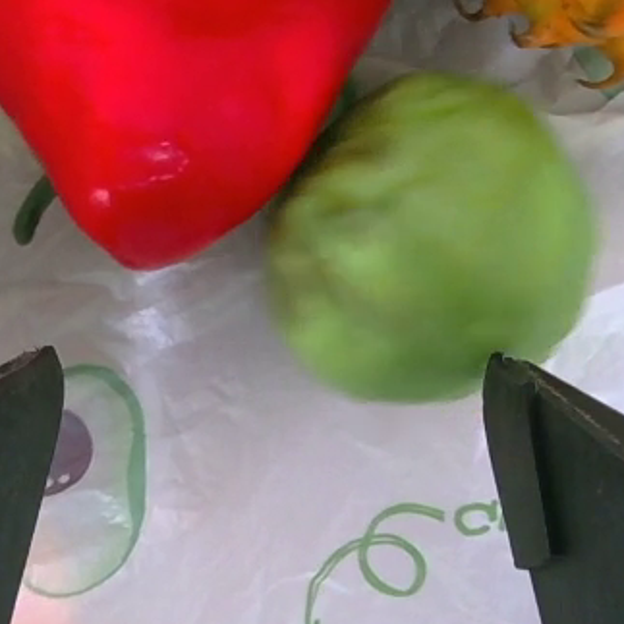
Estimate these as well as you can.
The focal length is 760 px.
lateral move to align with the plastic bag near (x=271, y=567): left: 0.2 centimeters
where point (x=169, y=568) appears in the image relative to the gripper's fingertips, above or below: below
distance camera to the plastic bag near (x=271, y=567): 19.8 centimeters
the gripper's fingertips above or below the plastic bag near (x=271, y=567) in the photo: above
